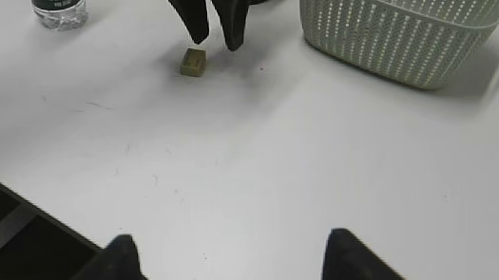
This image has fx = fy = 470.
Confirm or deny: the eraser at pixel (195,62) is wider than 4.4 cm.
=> No.
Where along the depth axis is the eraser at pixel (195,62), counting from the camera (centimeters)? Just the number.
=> 50.4
